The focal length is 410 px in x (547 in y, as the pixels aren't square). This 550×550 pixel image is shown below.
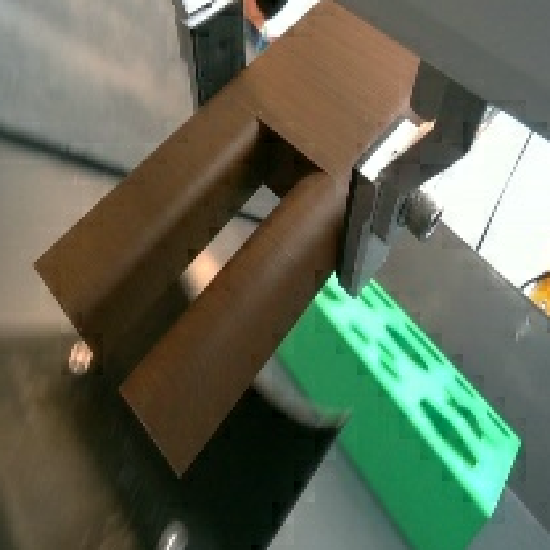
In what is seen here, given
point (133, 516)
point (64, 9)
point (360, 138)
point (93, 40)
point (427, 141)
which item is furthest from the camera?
point (93, 40)

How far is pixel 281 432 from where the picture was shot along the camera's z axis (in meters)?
0.158

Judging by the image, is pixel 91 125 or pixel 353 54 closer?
pixel 353 54

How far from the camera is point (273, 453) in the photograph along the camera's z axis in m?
0.159

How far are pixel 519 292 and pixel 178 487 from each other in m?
0.486

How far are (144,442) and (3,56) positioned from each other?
0.853 feet

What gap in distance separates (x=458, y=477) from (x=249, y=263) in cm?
21.5

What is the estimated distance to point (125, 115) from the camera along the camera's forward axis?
0.394 meters

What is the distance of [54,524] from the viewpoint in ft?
0.441

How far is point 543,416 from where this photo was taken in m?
0.477

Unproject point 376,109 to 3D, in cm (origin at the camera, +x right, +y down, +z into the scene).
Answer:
(3.3, -4.0, 13.3)

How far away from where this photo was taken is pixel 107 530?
0.145m

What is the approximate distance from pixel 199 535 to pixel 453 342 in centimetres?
44.3

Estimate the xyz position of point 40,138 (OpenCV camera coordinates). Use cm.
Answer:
(-18.5, -8.1, 31.8)

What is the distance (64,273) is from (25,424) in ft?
0.225

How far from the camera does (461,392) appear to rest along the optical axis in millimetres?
415

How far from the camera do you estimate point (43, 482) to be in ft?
0.464

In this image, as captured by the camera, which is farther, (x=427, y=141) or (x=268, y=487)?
(x=268, y=487)

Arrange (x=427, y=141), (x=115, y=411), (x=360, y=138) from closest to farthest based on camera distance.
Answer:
(x=427, y=141) < (x=360, y=138) < (x=115, y=411)

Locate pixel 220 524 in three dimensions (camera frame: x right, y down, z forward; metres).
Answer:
(-0.023, 0.078, 0.172)

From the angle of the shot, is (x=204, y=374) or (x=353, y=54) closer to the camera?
(x=204, y=374)

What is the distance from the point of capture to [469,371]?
0.515 metres

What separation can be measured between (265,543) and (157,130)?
0.351 metres
